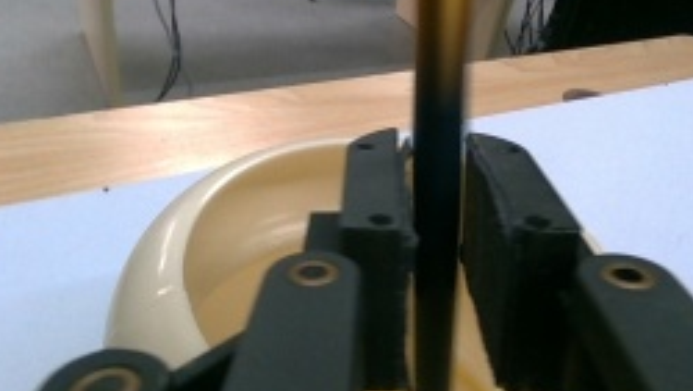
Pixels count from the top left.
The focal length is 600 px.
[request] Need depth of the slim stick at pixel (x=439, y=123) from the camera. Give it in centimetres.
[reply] Approx. 9.1 centimetres.
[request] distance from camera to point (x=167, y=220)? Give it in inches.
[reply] Approx. 4.5 inches.
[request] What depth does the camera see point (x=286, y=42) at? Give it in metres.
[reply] Approx. 2.068 metres.
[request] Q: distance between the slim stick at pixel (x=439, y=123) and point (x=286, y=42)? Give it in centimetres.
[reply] Approx. 205.4 centimetres.
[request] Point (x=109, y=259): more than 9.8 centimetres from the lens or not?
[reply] Yes.
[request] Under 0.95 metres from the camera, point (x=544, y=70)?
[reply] Yes.
